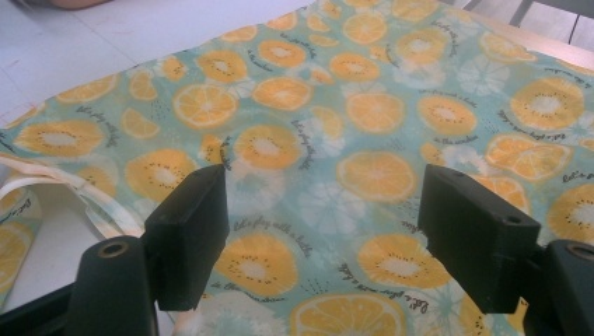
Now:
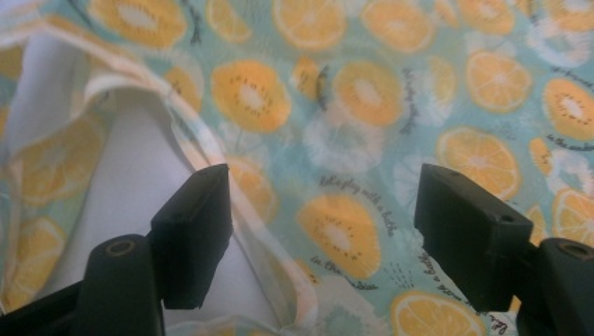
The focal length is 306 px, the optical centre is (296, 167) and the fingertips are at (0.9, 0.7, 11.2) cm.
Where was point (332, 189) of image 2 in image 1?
[245, 230]
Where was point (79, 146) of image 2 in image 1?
[3, 254]
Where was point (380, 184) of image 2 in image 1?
[287, 214]
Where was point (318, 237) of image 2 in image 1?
[231, 272]
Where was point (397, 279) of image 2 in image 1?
[311, 290]
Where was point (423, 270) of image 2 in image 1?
[342, 278]
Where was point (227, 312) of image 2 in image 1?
out of view
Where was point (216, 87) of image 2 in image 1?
[130, 174]
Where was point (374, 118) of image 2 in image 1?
[275, 163]
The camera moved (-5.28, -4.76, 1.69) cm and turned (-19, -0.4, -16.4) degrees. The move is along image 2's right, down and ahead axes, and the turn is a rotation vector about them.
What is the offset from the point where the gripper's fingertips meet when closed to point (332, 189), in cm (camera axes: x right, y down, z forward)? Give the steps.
In image 1: (245, 230)
Lens distortion: small
Without the rotation = (245, 230) rotated by (19, 0.4, 16.4) degrees = (246, 112)
Shift in x = 246 - 332 = -86 px
Pixels from centre = 246 - 296 = -50 px
Depth = (focal length * move right - pixels from centre * move ahead) / shift = (306 * (-5.28) - (-50) * 1.69) / (-86) = (-1615.68 - (-84.5)) / (-86) = -1531.18 / (-86) = 17.8 cm
Right of the camera = (x - centre x) * depth / focal length = (332 - 296) * 17.8 / 306 = 2.1 cm
Down from the camera = (y - centre y) * depth / focal length = (189 - 167) * 17.8 / 306 = 1.3 cm
Offset = (right, down, depth) - fingertips = (2.1, 1.3, 17.8) - (0.9, 0.7, 11.2) = (1.2, 0.6, 6.6) cm
Is that point where the fingertips would close? no
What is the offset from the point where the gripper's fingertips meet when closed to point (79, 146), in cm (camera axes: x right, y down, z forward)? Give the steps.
In image 1: (3, 254)
Lens distortion: small
Without the rotation = (3, 254) rotated by (19, 0.4, 16.4) degrees = (7, 66)
Shift in y = 66 - 146 = -80 px
Pixels from centre = 66 - 167 = -101 px
Depth = (focal length * move down - pixels from centre * move ahead) / shift = (306 * (-4.76) - (-101) * 1.69) / (-80) = (-1456.56 - (-170.69)) / (-80) = -1285.87 / (-80) = 16.1 cm
Right of the camera ≈ -11.6 cm
Down from the camera ≈ -1.1 cm
Offset = (right, down, depth) - fingertips = (-11.6, -1.1, 16.1) - (0.9, 0.7, 11.2) = (-12.5, -1.8, 4.9) cm
Is that point where the fingertips would close? no
